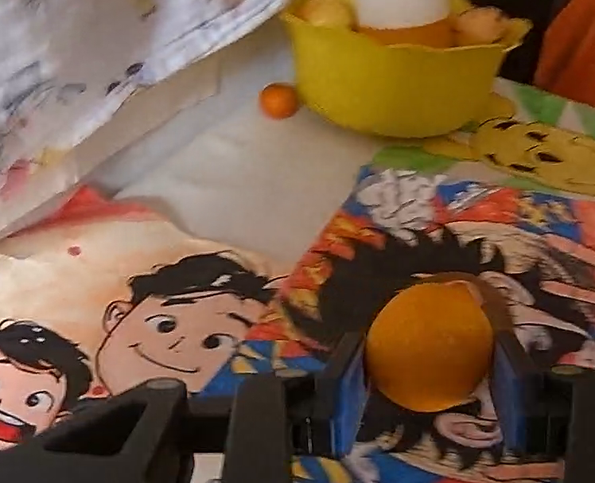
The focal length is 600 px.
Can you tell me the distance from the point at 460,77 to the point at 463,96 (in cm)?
2.4

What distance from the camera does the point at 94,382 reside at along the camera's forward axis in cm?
27.3

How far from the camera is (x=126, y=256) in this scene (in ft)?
1.132

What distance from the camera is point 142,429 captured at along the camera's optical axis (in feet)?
0.290

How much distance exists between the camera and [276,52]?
545 mm

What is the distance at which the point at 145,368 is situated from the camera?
281 mm

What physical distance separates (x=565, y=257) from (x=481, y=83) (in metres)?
0.174

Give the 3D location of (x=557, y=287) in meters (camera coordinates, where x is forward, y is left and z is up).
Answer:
(0.341, -0.160, -0.030)

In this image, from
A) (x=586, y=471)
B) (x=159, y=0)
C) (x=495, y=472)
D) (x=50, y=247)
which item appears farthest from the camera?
(x=159, y=0)

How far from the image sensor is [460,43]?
1.524ft

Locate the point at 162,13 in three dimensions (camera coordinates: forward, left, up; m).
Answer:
(0.361, 0.094, 0.145)

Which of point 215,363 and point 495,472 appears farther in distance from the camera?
point 215,363

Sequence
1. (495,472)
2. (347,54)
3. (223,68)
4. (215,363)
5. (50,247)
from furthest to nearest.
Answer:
(223,68) → (347,54) → (50,247) → (215,363) → (495,472)

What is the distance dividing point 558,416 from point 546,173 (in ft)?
1.312

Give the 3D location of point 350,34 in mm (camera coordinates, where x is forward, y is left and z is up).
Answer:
(411, -35, 150)

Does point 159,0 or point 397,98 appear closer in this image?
point 159,0

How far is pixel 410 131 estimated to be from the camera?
47.3cm

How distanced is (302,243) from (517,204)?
15.0 centimetres

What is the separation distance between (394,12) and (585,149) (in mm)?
230

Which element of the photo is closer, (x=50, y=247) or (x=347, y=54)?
(x=50, y=247)

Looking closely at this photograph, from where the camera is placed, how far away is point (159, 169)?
436mm

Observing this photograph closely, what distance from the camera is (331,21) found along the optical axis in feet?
1.530

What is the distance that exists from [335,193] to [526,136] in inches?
8.64
